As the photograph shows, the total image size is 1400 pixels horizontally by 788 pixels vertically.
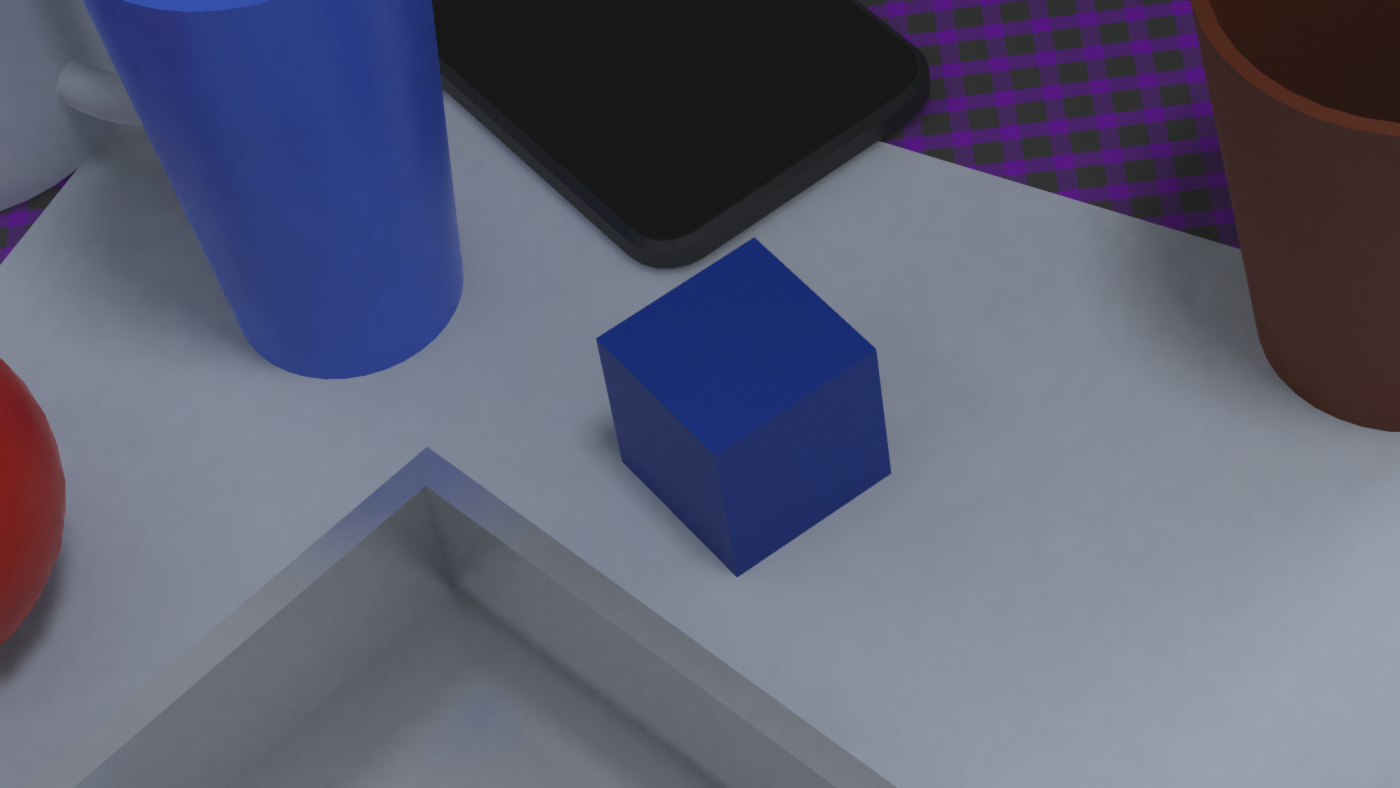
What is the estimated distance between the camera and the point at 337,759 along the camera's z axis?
2.127 ft

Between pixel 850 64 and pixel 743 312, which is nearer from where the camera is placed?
pixel 743 312

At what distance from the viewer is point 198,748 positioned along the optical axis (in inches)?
25.00

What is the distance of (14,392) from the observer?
653 mm

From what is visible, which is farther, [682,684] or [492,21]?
[492,21]

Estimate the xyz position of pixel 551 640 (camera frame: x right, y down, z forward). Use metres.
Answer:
(-0.027, 0.044, 0.650)

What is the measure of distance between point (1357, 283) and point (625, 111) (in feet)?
0.56

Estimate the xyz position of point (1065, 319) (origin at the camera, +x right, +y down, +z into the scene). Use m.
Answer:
(0.070, -0.014, 0.697)

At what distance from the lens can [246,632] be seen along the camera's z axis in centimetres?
63.0

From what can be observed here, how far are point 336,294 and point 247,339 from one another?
0.122 feet

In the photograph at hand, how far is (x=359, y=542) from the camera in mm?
640

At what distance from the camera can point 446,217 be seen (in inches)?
27.43

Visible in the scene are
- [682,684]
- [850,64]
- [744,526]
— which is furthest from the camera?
[850,64]

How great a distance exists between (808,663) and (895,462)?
48 mm

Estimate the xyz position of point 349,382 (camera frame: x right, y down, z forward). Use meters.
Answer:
(-0.069, -0.002, 0.708)

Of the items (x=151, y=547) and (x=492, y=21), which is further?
(x=492, y=21)

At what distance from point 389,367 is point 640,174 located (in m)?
0.06

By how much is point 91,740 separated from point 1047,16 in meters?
0.26

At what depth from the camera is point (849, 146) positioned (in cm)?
72.6

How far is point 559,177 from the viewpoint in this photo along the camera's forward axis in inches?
28.63

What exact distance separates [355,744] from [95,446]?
9.5 cm

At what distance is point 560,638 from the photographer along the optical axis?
2.120ft

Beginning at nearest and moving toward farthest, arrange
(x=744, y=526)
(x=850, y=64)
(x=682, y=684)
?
(x=682, y=684) → (x=744, y=526) → (x=850, y=64)
